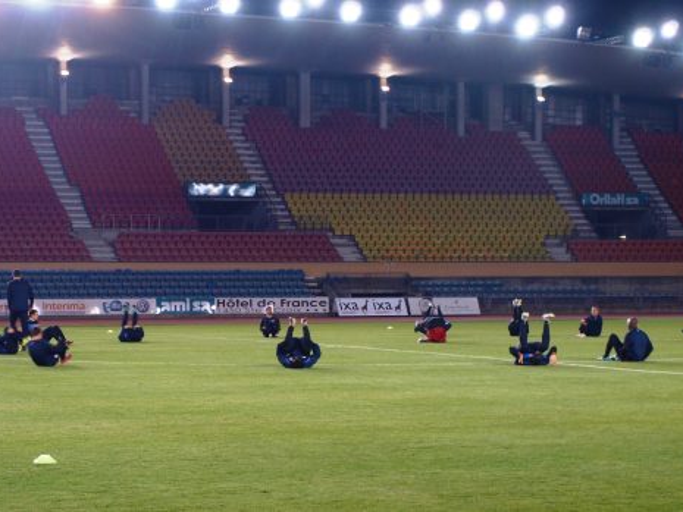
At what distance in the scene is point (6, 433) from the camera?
15.3m

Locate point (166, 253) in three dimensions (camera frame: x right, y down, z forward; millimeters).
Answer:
(-7621, -128, 59595)

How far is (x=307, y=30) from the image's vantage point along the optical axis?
196 feet

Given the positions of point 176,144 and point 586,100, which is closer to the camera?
point 176,144

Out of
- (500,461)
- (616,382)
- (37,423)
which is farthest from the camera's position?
(616,382)

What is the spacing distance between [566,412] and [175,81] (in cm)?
5531

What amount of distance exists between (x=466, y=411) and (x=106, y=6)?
39507 mm

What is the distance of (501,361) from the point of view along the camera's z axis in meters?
28.2

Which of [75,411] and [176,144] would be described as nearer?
[75,411]

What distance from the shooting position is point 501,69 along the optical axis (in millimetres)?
68812

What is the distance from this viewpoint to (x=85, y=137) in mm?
66227

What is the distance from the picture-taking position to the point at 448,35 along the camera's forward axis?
6078 centimetres

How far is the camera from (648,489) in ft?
38.3

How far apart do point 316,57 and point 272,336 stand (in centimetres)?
2898

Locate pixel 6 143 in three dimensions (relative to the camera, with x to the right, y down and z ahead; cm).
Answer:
(-1569, -530, 6410)

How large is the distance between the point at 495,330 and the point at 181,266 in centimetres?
1839

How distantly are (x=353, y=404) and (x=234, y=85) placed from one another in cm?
5443

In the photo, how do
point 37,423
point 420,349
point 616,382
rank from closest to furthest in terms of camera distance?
point 37,423 → point 616,382 → point 420,349

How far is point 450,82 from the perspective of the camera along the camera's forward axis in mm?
75142

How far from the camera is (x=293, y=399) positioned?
19444mm

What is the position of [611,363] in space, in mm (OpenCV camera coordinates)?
(5472, 2171, 27597)

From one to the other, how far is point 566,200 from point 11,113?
2890cm

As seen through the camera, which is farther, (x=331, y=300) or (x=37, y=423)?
(x=331, y=300)
